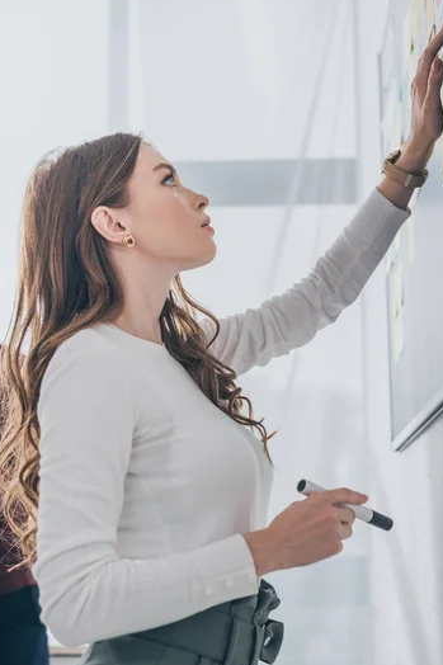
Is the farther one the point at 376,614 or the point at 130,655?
the point at 376,614

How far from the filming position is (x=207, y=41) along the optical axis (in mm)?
2711

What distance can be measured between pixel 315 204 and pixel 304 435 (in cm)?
69

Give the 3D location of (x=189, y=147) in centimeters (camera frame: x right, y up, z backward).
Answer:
(-10, 57, -268)

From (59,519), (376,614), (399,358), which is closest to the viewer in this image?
(59,519)

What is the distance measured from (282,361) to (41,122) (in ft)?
3.53

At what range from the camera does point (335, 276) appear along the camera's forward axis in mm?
1364

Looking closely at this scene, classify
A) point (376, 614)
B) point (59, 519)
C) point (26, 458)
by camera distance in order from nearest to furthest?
point (59, 519), point (26, 458), point (376, 614)

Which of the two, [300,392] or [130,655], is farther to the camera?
[300,392]

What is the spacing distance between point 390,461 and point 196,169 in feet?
3.69

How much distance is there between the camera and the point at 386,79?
1.89 metres

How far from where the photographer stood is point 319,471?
2463 mm

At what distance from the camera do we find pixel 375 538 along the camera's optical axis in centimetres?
234

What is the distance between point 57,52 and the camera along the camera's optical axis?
2.77 meters

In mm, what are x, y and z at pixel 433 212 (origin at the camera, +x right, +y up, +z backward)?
(305, 172, -1241)

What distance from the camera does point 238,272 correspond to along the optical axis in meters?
2.58

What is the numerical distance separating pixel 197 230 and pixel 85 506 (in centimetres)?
44

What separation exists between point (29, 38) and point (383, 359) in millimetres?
1553

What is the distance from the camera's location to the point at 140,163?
45.7 inches

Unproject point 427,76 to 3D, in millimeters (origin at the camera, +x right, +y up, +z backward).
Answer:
(284, 353, -1193)

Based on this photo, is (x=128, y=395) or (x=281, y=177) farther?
(x=281, y=177)

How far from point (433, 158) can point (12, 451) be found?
72 cm

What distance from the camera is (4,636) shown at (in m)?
1.63
